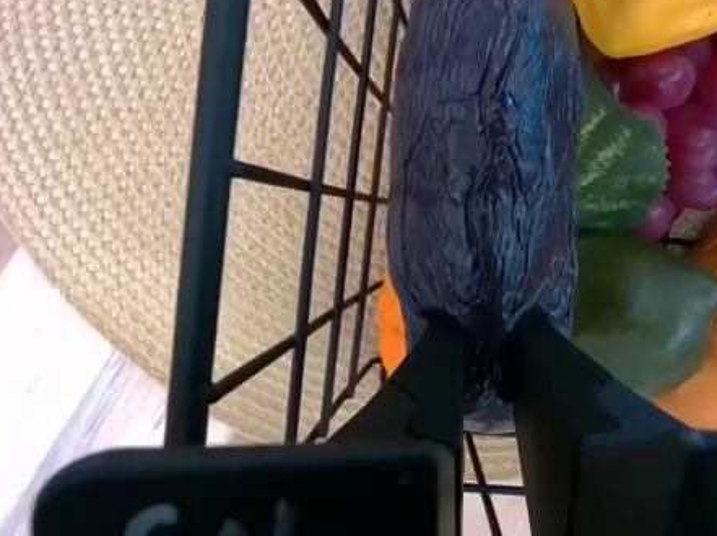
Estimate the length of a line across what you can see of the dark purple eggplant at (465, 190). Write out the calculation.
Real size ≈ 3.5 cm
Opposite edges: (390, 188), (571, 193)
Apparent size = √((571 − 390)² + (193 − 188)²) = 181 px
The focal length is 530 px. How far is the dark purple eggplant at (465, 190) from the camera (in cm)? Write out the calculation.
Depth = focal length × real size / apparent size = 530 × 3.5 / 181 = 10.2 cm
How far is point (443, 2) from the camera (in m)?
0.097
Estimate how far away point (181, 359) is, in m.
0.066
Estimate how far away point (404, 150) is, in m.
0.103
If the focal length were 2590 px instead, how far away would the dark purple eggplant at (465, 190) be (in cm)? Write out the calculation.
Depth = focal length × real size / apparent size = 2590 × 3.5 / 181 = 50.1 cm
